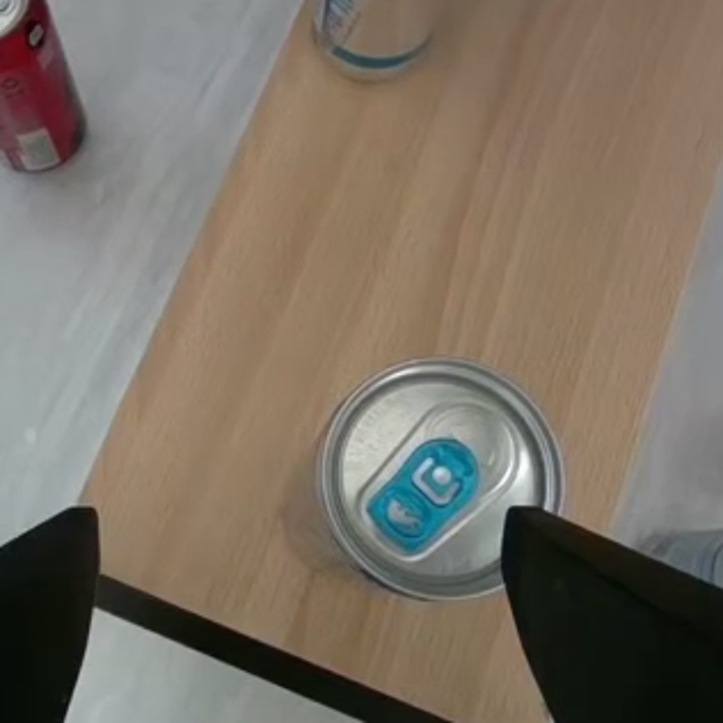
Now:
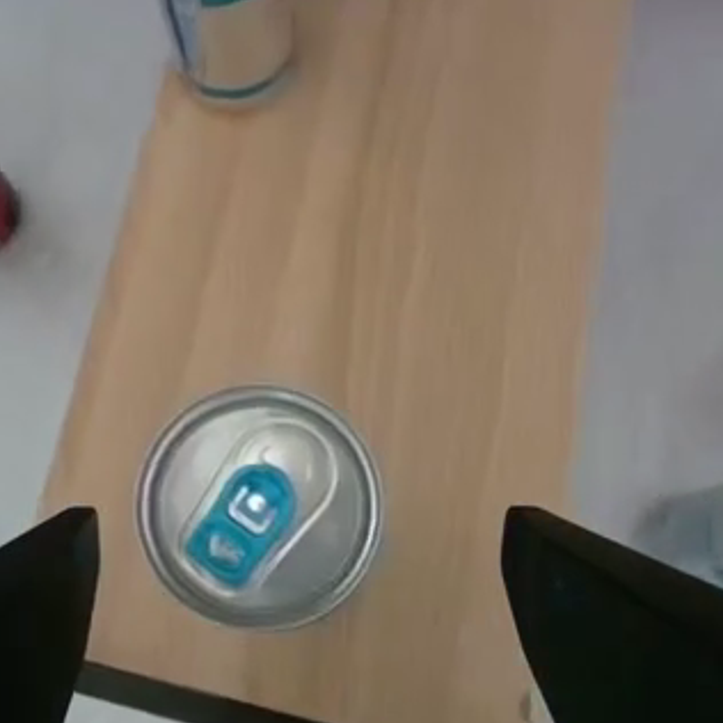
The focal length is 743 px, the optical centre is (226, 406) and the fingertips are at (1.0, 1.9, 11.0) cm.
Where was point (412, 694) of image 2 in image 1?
[449, 671]
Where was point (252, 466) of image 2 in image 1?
[441, 440]
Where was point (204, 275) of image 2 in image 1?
[306, 237]
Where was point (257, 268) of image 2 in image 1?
[359, 241]
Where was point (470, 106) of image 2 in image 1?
[590, 122]
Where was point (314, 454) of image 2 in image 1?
[501, 441]
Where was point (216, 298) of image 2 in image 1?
[315, 262]
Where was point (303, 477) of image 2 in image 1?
[487, 460]
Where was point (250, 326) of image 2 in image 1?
[345, 296]
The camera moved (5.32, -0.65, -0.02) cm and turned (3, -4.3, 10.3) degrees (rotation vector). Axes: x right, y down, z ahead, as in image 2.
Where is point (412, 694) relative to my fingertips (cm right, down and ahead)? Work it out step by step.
Same point in image 1: (449, 671)
Lens distortion: small
Corrected for the turn = (449, 671) rotated by (-3, 4.3, -10.3) degrees = (566, 672)
Shift in x = 566 - 412 = 154 px
Pixels from centre = 566 - 226 = 340 px
Depth = (focal length × move right - pixels from centre × move ahead) / shift = (743 × 5.32 - 340 × (-0.02)) / 154 = (3952.76 - (-6.8)) / 154 = 3959.56 / 154 = 25.7 cm
Right of the camera = (x - centre x) × depth / focal length = (412 - 226) × 25.7 / 743 = 6.4 cm
Down from the camera = (y - centre y) × depth / focal length = (694 - 406) × 25.7 / 743 = 10.0 cm
Offset = (right, down, depth) - fingertips = (6.4, 10.0, 25.7) - (1.0, 1.9, 11.0) = (5.4, 8.1, 14.7) cm
Between the fingers? no
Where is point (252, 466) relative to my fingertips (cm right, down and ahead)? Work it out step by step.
Same point in image 1: (441, 440)
Lens distortion: small
Corrected for the turn = (441, 440) rotated by (-3, 4.3, -10.3) degrees = (509, 435)
Shift in x = 509 - 252 = 257 px
Pixels from centre = 509 - 226 = 283 px
Depth = (focal length × move right - pixels from centre × move ahead) / shift = (743 × 5.32 - 283 × (-0.02)) / 257 = (3952.76 - (-5.66)) / 257 = 3958.42 / 257 = 15.4 cm
Right of the camera = (x - centre x) × depth / focal length = (252 - 226) × 15.4 / 743 = 0.5 cm
Down from the camera = (y - centre y) × depth / focal length = (466 - 406) × 15.4 / 743 = 1.2 cm
Offset = (right, down, depth) - fingertips = (0.5, 1.2, 15.4) - (1.0, 1.9, 11.0) = (-0.5, -0.7, 4.4) cm
Between the fingers? no
